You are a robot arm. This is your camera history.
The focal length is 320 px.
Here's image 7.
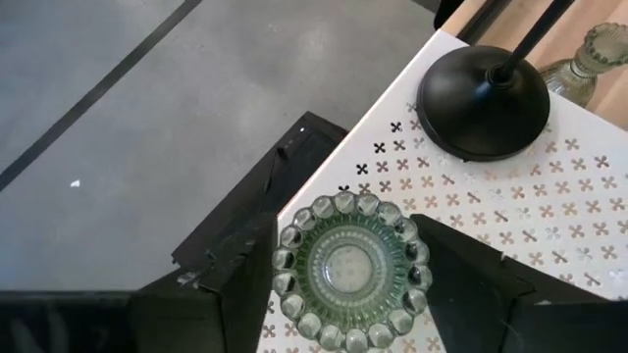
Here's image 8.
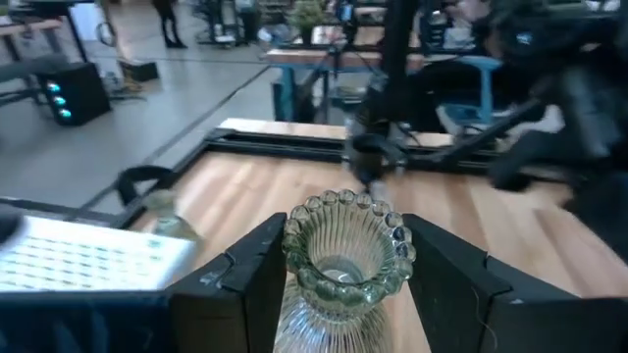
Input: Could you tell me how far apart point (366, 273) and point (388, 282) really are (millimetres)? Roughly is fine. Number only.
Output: 19
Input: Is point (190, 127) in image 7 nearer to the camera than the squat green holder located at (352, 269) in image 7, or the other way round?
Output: squat green holder located at (352, 269) in image 7
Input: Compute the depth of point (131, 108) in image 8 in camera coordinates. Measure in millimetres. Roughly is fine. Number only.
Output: 3406
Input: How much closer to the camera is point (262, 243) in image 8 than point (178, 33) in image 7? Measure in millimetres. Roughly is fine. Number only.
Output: 1386
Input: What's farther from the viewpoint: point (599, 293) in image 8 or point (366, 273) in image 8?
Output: point (599, 293) in image 8
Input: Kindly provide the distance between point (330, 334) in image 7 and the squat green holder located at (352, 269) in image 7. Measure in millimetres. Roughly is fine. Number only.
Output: 18
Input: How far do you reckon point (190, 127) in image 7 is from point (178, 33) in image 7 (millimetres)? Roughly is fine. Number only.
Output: 499
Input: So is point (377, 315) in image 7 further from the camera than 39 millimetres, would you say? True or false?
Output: True
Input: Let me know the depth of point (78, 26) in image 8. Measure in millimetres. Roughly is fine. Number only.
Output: 3758
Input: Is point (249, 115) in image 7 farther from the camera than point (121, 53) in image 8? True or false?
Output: False
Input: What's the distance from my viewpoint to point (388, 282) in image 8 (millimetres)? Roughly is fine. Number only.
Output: 90
